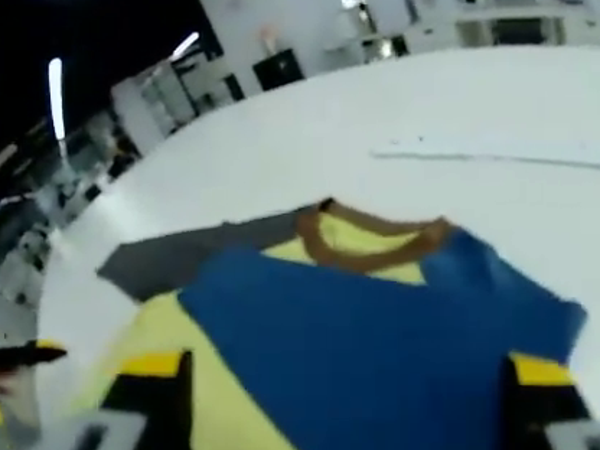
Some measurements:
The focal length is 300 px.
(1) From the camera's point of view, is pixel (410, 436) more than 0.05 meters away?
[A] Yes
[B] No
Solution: [A] Yes
